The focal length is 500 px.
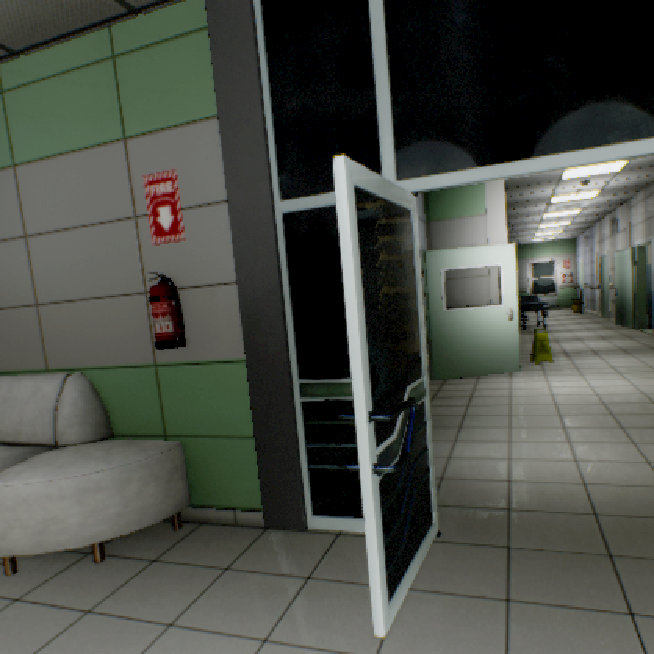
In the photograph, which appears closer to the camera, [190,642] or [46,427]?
[190,642]

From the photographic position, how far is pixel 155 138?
10.8 feet

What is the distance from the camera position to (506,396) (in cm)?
643

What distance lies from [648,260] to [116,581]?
549 inches

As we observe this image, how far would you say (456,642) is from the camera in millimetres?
1973

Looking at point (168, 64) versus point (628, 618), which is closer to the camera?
point (628, 618)

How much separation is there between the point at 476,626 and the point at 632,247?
1296 cm

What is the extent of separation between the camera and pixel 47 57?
3.55m

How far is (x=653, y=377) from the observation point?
674cm

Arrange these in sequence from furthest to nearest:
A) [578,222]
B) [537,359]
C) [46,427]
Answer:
[578,222]
[537,359]
[46,427]

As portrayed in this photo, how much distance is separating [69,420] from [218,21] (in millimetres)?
2691

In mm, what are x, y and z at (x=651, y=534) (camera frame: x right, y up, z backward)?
(1809, -1160, -2678)

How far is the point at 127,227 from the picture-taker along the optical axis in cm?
344

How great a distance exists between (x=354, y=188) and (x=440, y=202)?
684cm

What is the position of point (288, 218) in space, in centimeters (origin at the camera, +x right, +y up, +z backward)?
(-22, 64, -307)

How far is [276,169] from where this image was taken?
3.04m

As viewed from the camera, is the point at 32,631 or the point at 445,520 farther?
the point at 445,520

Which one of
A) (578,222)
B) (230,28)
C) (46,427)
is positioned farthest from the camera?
(578,222)

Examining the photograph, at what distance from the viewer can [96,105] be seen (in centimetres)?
344

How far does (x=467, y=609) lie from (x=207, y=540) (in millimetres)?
1689

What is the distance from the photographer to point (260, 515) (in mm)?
3246

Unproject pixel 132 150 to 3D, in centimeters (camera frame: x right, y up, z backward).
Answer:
(-126, 113, -338)

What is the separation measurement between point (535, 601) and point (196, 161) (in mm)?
3059
